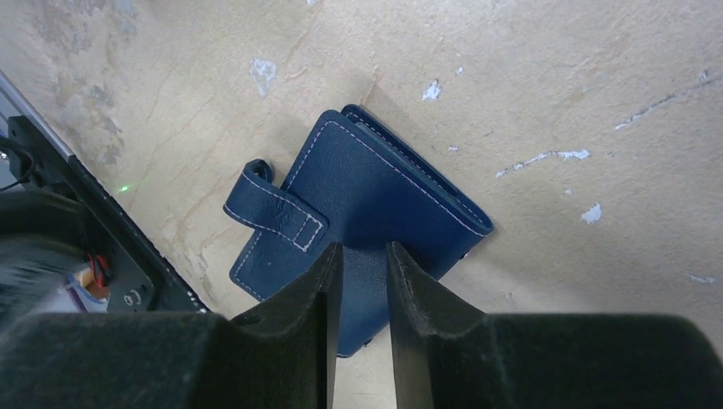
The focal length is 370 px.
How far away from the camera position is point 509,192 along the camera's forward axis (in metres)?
0.137

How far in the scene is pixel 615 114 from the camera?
113mm

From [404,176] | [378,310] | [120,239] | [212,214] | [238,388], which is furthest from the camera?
[120,239]

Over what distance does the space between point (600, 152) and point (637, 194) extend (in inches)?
0.70

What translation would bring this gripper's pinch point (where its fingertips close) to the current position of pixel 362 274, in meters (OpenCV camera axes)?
(-0.001, 0.012, 0.008)

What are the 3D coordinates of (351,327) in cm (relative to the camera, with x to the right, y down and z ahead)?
(-0.8, 5.3, 16.9)

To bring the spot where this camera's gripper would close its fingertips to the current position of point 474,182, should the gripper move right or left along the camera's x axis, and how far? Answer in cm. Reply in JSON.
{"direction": "right", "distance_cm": 4.2}

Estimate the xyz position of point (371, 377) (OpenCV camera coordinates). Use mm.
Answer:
(2, 95, 210)

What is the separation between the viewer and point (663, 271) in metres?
0.121

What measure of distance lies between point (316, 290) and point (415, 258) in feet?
0.202

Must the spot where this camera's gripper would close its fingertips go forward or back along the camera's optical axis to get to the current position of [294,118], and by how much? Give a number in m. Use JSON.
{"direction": "forward", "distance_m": 0.025}

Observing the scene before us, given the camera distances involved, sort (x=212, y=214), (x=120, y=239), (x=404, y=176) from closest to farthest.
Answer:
1. (x=404, y=176)
2. (x=212, y=214)
3. (x=120, y=239)

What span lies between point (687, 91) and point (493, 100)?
0.053 metres

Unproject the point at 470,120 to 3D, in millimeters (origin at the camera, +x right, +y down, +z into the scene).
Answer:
(37, -33, 136)

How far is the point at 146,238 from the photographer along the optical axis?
286mm

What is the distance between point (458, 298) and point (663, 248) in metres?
0.081

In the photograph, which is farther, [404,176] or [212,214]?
[212,214]

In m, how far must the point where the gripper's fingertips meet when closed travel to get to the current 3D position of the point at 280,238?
0.041

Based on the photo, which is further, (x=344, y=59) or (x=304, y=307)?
(x=344, y=59)

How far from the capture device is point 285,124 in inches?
7.06

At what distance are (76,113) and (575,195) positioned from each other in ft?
1.099

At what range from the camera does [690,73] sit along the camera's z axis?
0.102 meters

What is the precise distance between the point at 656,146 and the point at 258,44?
162mm

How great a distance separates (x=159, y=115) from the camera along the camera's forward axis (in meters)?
0.226

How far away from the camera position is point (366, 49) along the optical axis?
0.480 feet

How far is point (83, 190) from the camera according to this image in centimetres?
29.5

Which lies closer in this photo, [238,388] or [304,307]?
[238,388]
